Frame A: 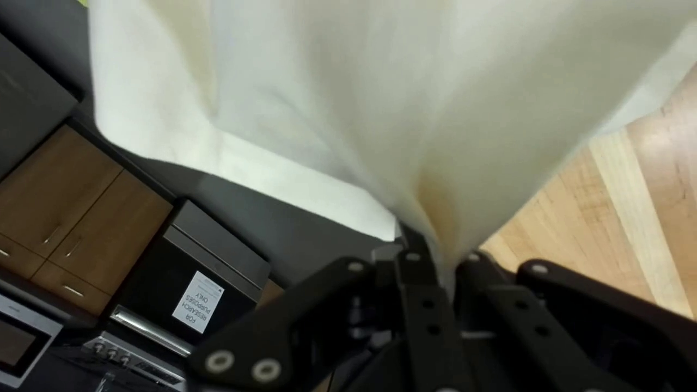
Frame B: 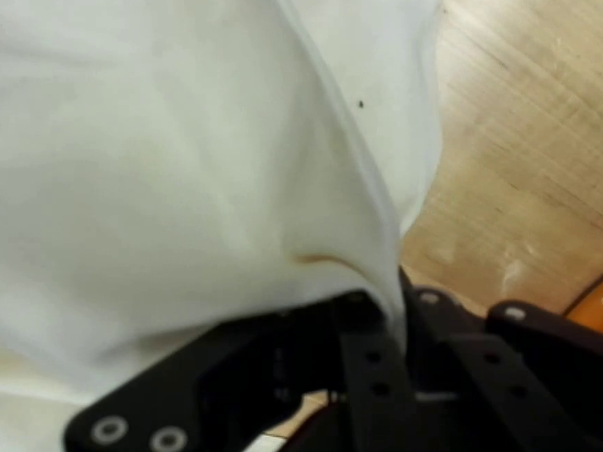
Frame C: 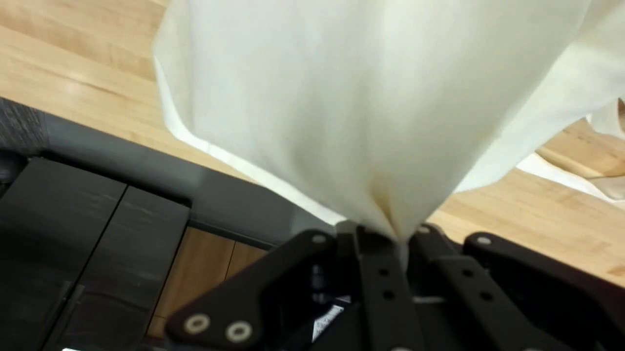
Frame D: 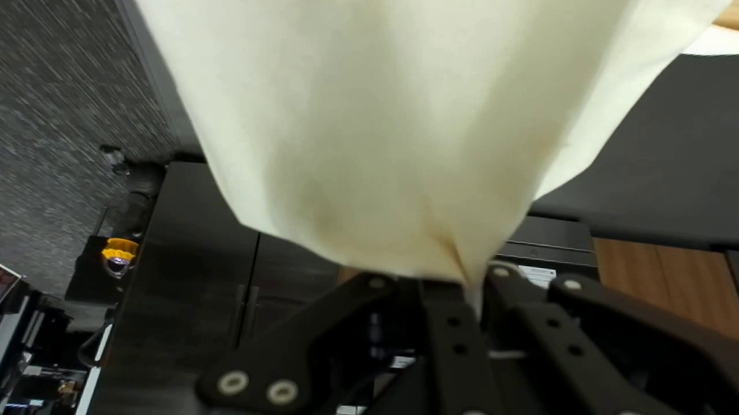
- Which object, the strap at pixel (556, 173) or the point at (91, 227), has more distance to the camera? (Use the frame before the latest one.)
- the point at (91, 227)
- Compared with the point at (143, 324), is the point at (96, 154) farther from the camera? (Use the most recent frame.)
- yes
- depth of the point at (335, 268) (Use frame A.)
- 11.8 centimetres
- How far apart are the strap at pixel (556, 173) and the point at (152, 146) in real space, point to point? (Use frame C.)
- 41.6 centimetres
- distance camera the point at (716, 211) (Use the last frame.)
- 225.0 centimetres
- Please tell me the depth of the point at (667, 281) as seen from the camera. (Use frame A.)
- 41.1 centimetres
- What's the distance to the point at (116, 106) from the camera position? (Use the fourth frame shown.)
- 202.7 centimetres
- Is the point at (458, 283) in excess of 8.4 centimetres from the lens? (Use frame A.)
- yes
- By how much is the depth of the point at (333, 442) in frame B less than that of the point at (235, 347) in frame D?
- 175.0 centimetres
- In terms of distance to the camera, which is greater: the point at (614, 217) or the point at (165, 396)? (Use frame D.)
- the point at (614, 217)
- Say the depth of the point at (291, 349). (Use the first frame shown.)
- 9.0 centimetres
